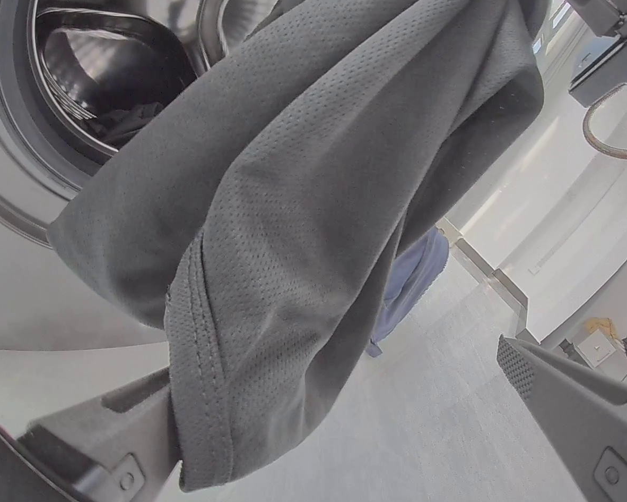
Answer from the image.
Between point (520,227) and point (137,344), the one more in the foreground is point (137,344).
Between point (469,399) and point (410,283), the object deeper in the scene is point (469,399).
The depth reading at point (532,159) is 1.69m.
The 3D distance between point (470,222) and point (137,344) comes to 2.38m.
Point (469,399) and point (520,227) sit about 1.76m from each other.
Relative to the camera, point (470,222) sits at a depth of 2.11m.
